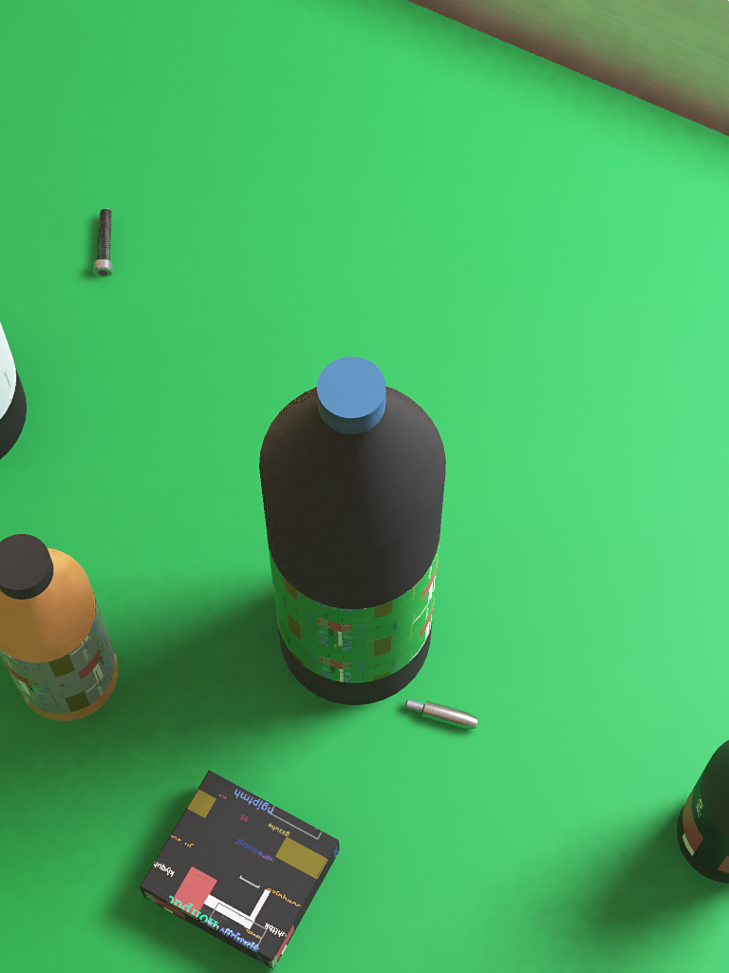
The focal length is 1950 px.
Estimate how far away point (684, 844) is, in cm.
106.2
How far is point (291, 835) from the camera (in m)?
1.05
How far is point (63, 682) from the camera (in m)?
1.05
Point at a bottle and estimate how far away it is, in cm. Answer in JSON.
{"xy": [52, 631], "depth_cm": 99.2}
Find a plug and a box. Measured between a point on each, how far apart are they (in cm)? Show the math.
Plug: at (443, 714), depth ≈ 109.7 cm
Box: at (240, 868), depth ≈ 104.4 cm
Difference in the image plane ≈ 13.5 cm
Depth difference = 109.7 − 104.4 = 5.3 cm
Distance = √(difference in the image plane² + depth difference²) = √(13.5² + 5.3²) = 14.5 cm
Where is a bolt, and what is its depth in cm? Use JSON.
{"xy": [103, 245], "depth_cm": 122.2}
